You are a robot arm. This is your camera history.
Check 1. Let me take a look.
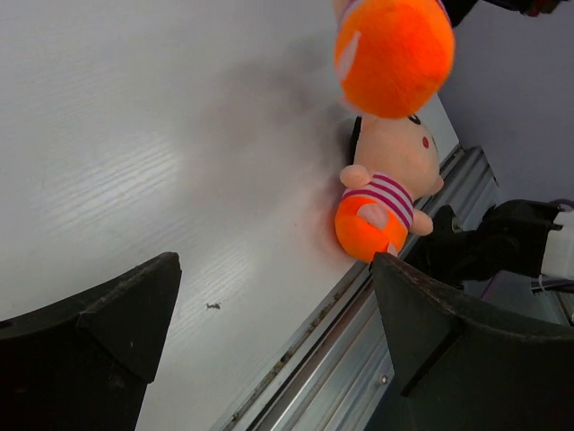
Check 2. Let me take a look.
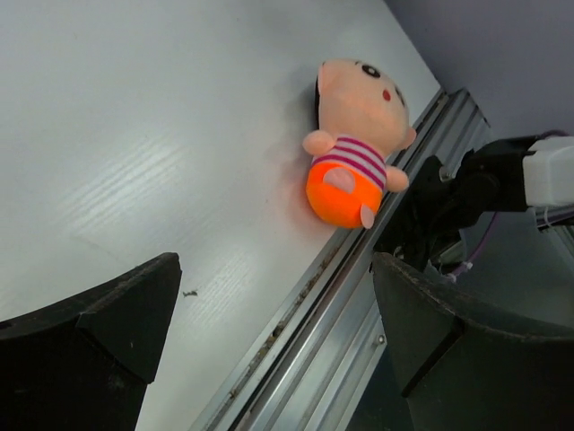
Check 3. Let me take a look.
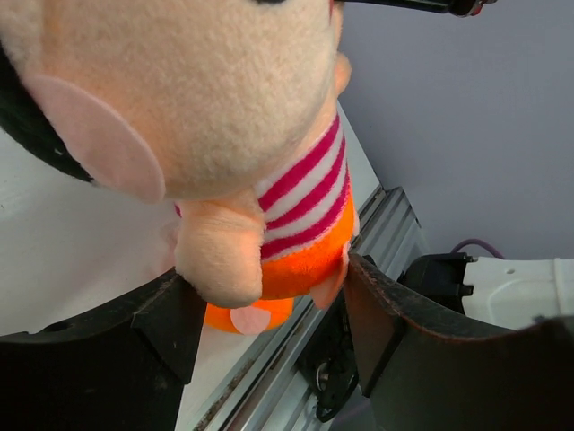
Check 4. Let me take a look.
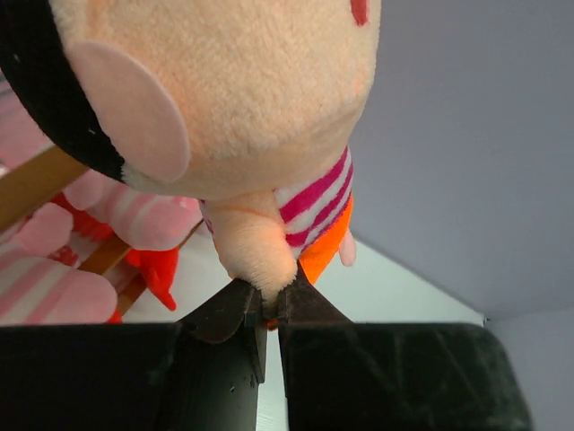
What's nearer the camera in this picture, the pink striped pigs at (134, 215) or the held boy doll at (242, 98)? The held boy doll.
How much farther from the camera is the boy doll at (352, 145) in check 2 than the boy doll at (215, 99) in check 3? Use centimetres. 26.2 cm.
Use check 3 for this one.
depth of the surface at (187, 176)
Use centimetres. Around 8.2 cm.
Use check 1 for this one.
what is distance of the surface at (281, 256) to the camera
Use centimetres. Around 33.0 cm.
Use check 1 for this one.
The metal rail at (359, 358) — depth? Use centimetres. Around 36.7 cm.
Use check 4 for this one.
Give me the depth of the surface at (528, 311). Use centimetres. Around 88.0 cm.
